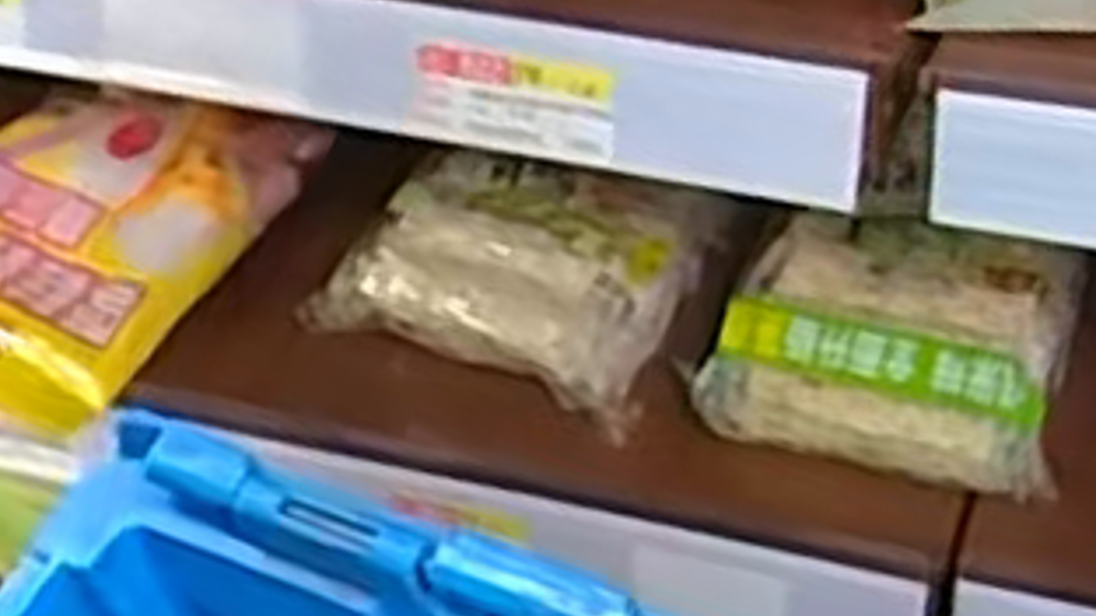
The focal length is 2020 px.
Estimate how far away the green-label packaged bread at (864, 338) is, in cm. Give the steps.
Edge pixels: (722, 315), (1059, 379)
Real span: about 13.9 cm
Span in the image = sqrt((1059 - 722)^2 + (379 - 315)^2) = 343 px
Distance from the camera = focal length * real span / span in the image = 2020 * 13.9 / 343 = 81.9 cm
